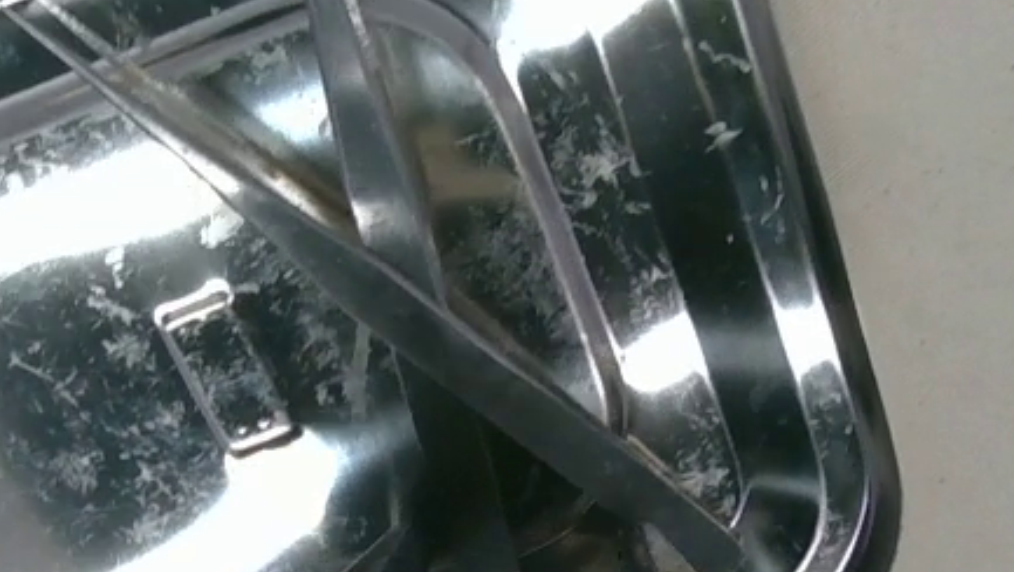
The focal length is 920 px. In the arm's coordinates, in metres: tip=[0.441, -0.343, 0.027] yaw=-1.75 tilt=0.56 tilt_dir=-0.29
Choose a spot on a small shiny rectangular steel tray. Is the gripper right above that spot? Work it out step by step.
Small shiny rectangular steel tray: at (106, 439)
Where the gripper would land: (526, 521)
Gap right in the picture ≈ -0.066 m
Gap up in the picture ≈ 0.017 m
Picture right, in the arm's axes = (cos(yaw), sin(yaw)) = (cos(-1.75), sin(-1.75)) = (-0.178, -0.984)
Picture up, in the arm's axes = (-sin(yaw), cos(yaw)) = (0.984, -0.178)
Move = gap right * picture right + gap up * picture up = -0.066 * (-0.178, -0.984) + 0.017 * (0.984, -0.178) = (0.028, 0.062) m
New position = tip + move = (0.441, -0.343) + (0.028, 0.062) = (0.469, -0.281) m
Length of the move = sqrt(0.028^2 + 0.062^2) = 0.068 m
Lined up (within 0.02 m)? 0.068 >= 0.02, so no
